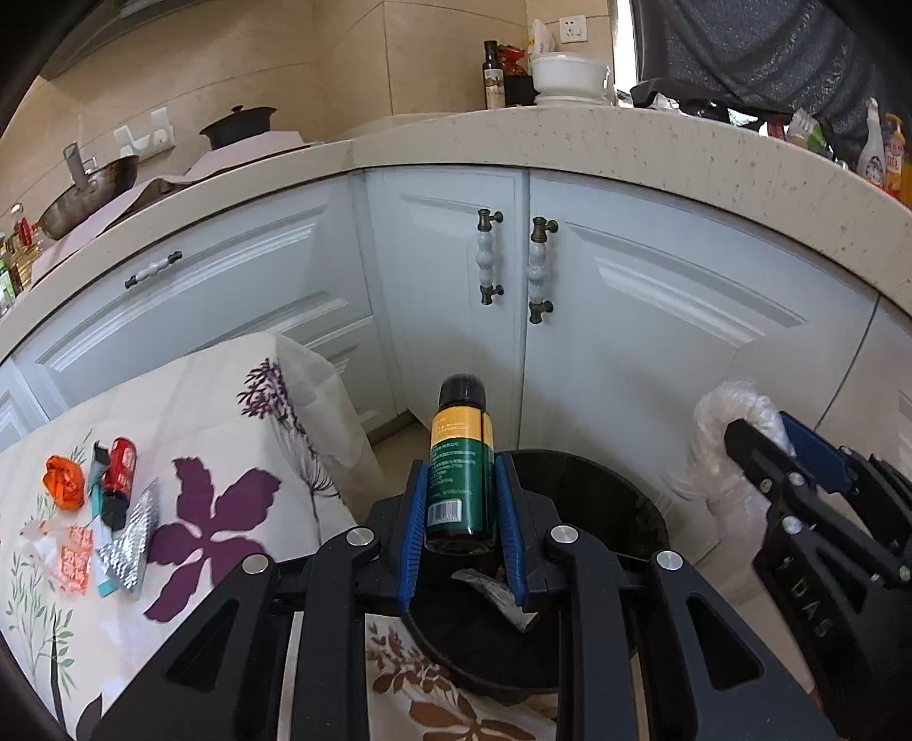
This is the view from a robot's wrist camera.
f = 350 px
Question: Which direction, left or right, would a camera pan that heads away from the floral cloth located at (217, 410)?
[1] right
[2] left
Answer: 1

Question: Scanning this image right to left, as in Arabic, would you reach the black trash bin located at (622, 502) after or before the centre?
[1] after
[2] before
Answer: 2

